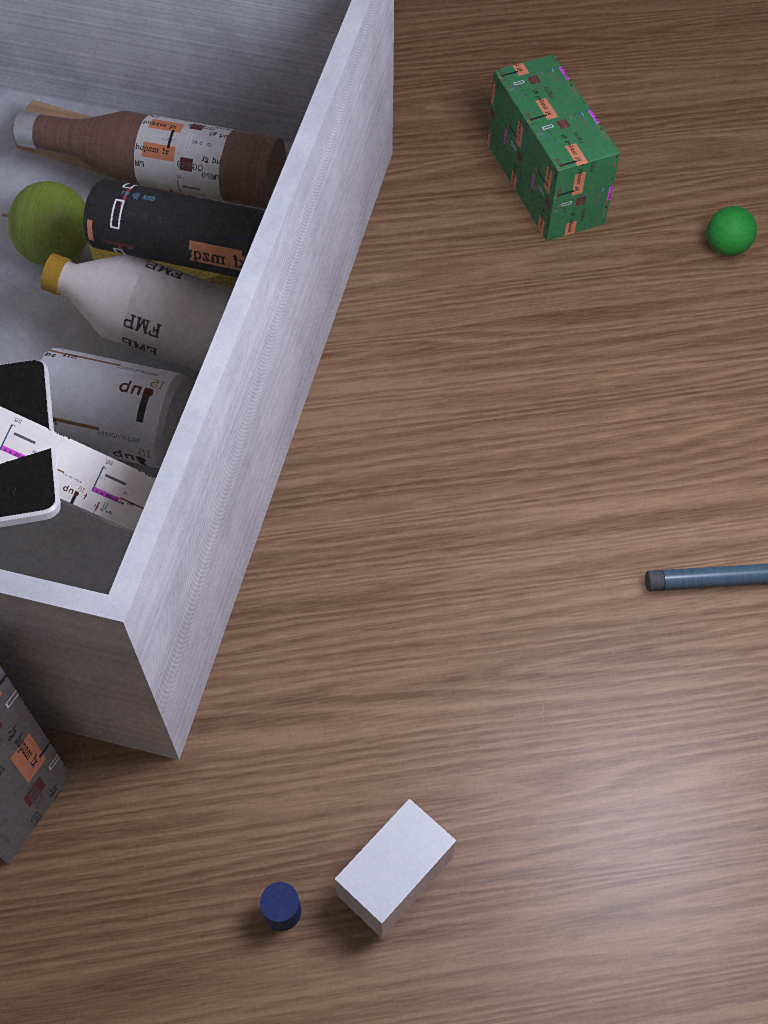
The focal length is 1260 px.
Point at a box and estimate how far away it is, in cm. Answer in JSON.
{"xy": [551, 147], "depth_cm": 104.4}
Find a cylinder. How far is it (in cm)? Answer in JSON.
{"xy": [280, 906], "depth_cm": 78.8}
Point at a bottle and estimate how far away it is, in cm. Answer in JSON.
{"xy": [142, 304], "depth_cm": 95.6}
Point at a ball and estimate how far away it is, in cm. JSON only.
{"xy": [731, 230], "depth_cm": 106.4}
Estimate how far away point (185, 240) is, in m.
0.94
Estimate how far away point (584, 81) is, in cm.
120.8
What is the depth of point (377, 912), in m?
0.77
